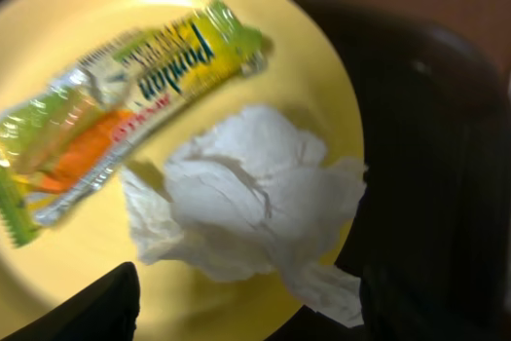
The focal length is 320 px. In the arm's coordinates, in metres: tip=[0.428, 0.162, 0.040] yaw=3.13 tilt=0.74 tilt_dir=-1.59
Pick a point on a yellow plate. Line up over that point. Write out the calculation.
Yellow plate: pixel (3, 284)
Where the gripper would land: (243, 285)
Offset right in the image ≈ -0.099 m
Offset up in the image ≈ 0.000 m
Image right, in the arm's axes = (cos(yaw), sin(yaw)) = (cos(3.13), sin(3.13)) = (-1.000, 0.012)
Image up, in the arm's axes = (-sin(yaw), cos(yaw)) = (-0.012, -1.000)
Move = offset right × image right + offset up × image up = -0.099 × (-1.000, 0.012) + 0.000 × (-0.012, -1.000) = (0.099, -0.001) m
New position = tip + move = (0.428, 0.162) + (0.099, -0.001) = (0.527, 0.161) m
Length of the move = √(0.099² + (-0.001)²) = 0.099 m
Already lined up (within 0.02 m)? 0.099 ≥ 0.02, so no
